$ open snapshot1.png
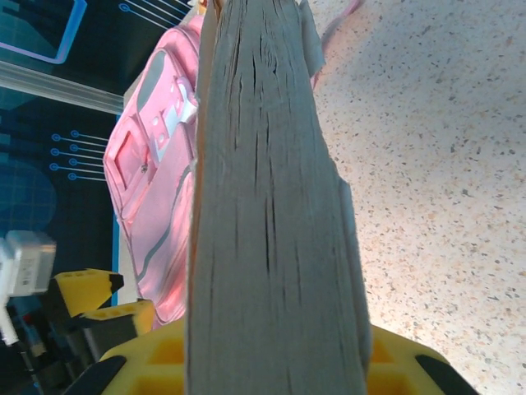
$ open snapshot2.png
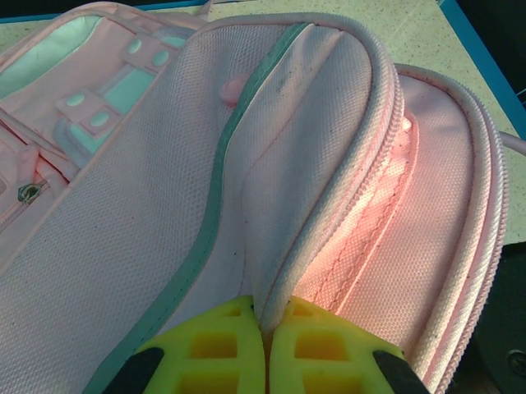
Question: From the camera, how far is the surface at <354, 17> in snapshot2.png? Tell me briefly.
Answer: 50.1 cm or so.

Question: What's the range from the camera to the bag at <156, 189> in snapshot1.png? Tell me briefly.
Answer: Looks like 41.9 cm.

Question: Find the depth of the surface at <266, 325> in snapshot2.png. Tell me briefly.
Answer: 7.2 cm.

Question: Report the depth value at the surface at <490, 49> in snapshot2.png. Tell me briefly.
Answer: Depth: 57.6 cm.

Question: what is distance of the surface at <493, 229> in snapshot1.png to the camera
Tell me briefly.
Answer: Around 20.0 cm.

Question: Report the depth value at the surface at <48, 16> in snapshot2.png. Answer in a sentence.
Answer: Its depth is about 36.9 cm.

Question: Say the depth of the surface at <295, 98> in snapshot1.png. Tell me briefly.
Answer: Roughly 7.3 cm from the viewpoint.

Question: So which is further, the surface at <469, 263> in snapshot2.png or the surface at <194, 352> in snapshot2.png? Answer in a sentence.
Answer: The surface at <469, 263> in snapshot2.png is the farther one.

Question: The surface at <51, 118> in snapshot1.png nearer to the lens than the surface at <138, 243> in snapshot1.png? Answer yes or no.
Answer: No

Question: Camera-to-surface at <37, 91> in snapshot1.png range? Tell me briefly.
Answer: 74.3 cm.

